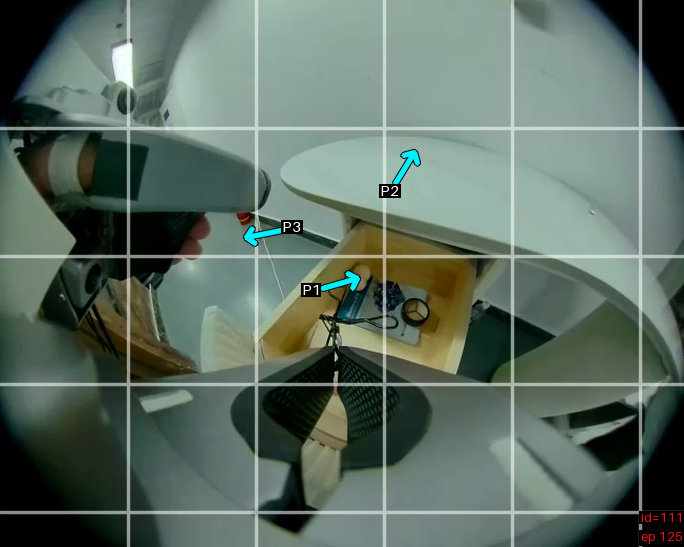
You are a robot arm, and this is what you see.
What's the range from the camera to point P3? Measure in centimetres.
134.8
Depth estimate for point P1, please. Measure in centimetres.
31.3
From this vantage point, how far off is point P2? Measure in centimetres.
22.1
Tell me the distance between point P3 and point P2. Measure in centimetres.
150.6
